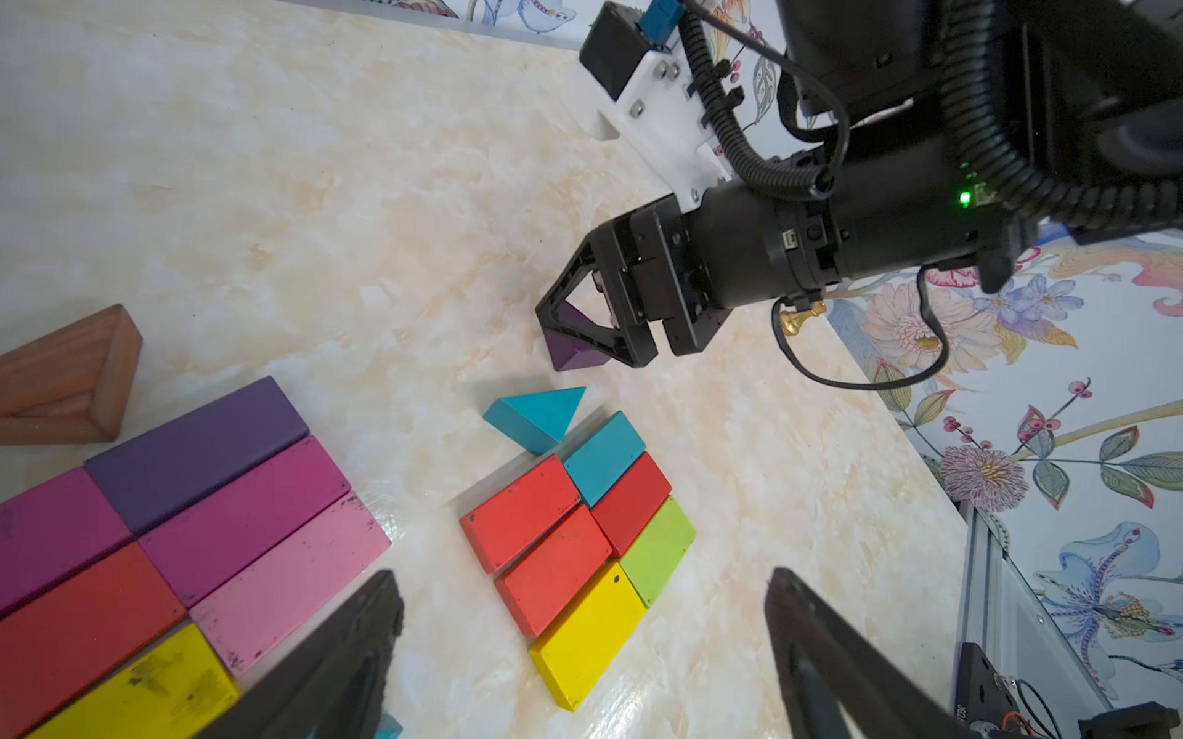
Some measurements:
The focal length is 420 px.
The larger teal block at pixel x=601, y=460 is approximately 3.0 cm in width.
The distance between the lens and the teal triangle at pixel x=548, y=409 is 23.2 cm.
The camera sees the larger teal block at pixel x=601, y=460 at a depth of 25.5 cm.
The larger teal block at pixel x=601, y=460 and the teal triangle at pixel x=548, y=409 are 5.0 cm apart.
